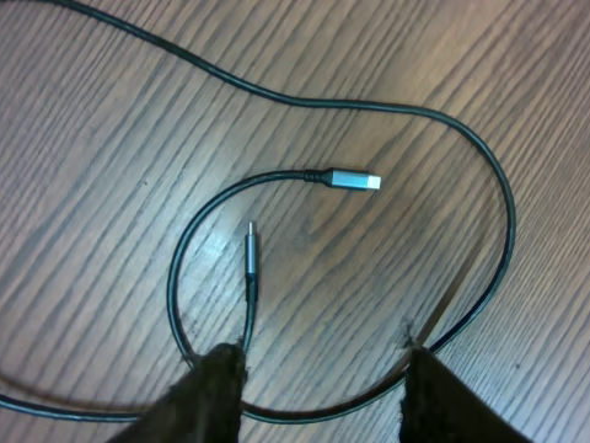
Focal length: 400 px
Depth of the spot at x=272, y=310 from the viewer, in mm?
227 mm
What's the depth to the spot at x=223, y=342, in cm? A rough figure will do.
23 cm
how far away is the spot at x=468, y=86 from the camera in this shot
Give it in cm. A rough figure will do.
23 cm
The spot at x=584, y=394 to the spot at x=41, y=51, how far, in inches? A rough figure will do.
15 in
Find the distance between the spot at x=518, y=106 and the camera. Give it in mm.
227 mm
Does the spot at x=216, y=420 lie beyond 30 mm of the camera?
yes
